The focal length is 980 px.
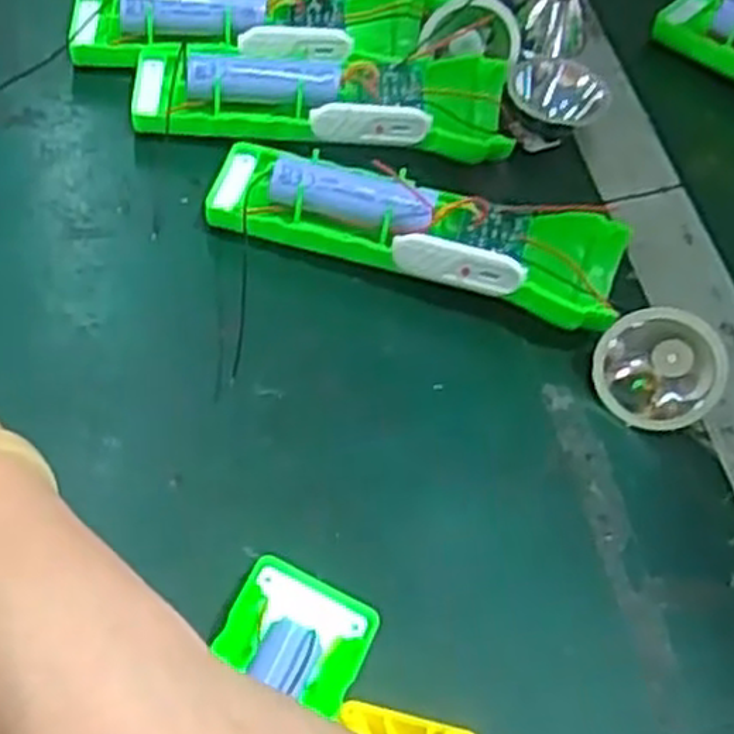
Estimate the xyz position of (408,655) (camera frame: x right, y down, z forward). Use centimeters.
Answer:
(1.3, 9.4, 31.8)

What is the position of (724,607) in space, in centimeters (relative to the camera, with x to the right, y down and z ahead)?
(11.9, 8.4, 35.7)

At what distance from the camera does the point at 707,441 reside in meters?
0.401

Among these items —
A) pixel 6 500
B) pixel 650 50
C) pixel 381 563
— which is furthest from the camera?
pixel 650 50

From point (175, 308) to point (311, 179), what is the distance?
0.243 feet

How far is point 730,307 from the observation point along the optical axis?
0.450m

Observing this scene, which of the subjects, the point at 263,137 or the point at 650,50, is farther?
the point at 650,50

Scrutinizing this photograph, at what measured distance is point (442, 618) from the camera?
12.91 inches

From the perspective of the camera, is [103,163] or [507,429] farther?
[103,163]

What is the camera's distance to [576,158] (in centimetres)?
48.1

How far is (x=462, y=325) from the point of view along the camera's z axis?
16.28 inches

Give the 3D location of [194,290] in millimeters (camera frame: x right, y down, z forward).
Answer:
(-71, -31, 395)

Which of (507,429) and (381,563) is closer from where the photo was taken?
(381,563)

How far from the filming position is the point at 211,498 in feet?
1.113

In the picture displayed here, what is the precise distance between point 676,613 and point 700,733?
1.63 inches

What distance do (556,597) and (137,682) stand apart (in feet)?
0.618

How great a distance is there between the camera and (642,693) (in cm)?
32.8

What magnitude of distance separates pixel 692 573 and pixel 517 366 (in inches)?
3.93

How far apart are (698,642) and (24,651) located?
9.48 inches

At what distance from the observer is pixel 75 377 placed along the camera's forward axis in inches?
14.17

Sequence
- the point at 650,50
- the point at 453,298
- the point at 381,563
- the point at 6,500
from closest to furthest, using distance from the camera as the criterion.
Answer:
1. the point at 6,500
2. the point at 381,563
3. the point at 453,298
4. the point at 650,50

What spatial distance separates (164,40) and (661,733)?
35.2cm

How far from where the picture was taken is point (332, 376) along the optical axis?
1.255 feet
